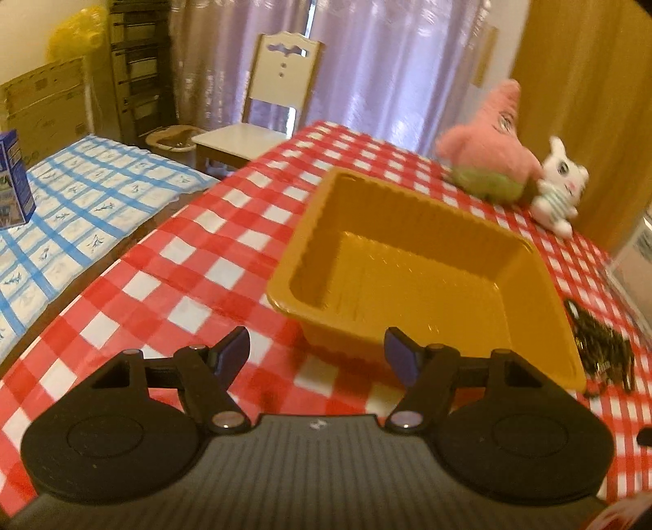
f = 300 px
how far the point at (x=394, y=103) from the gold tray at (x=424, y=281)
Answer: 1.293 metres
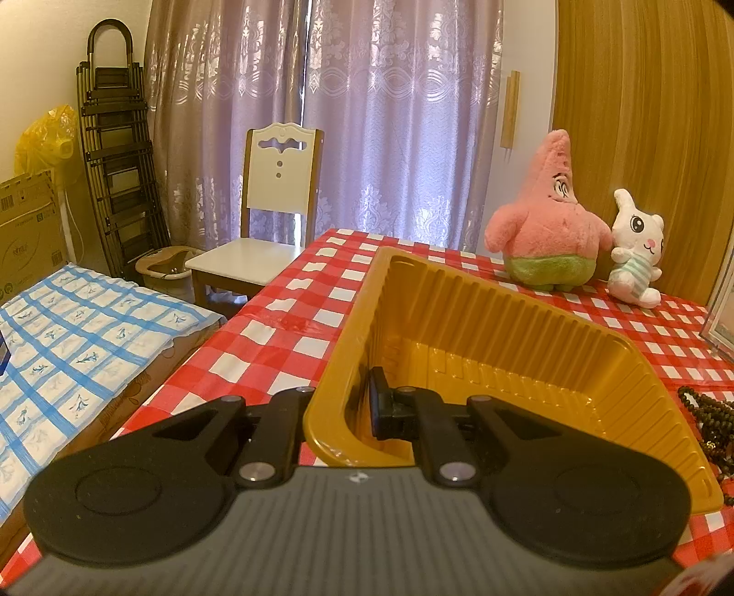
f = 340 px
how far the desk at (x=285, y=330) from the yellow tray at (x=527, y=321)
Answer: 0.221 metres
